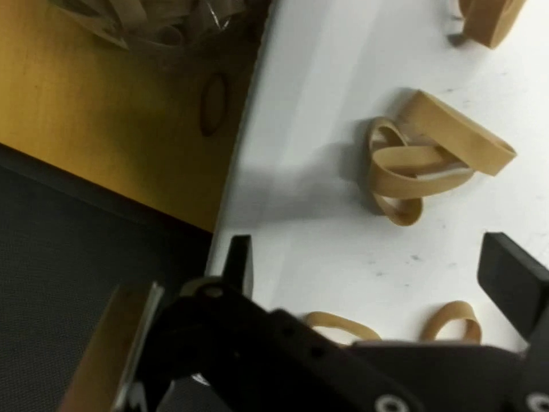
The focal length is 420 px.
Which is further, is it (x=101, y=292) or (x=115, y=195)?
(x=115, y=195)

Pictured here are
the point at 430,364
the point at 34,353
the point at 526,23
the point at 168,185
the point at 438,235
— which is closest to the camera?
the point at 430,364

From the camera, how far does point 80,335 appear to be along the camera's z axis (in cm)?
34.5

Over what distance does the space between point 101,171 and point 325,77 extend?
1.003 ft

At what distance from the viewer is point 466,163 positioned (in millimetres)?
181

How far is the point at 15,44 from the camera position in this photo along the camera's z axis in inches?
14.88

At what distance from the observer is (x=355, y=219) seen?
0.223 meters

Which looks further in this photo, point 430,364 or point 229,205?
point 229,205

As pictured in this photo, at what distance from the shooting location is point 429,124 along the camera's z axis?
17.9 cm

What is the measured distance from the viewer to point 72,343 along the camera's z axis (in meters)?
0.339

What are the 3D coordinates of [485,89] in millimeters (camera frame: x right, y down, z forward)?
(94, -52, 182)

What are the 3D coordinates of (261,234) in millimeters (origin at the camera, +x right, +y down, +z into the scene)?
(-7, 16, 236)

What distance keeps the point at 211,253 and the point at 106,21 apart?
0.135 meters

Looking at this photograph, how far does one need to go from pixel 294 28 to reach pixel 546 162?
5.22 inches

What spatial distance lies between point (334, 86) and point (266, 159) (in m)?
0.049

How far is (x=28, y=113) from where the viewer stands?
408mm

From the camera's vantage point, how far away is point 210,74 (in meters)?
0.360

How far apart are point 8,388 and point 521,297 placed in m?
0.336

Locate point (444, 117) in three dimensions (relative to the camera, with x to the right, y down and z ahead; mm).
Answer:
(73, -38, 176)

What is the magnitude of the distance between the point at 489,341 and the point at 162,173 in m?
0.312

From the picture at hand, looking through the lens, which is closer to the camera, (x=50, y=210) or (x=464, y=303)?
(x=464, y=303)

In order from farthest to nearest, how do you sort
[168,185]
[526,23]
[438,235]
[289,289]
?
[168,185]
[289,289]
[438,235]
[526,23]

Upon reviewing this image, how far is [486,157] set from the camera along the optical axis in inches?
7.09
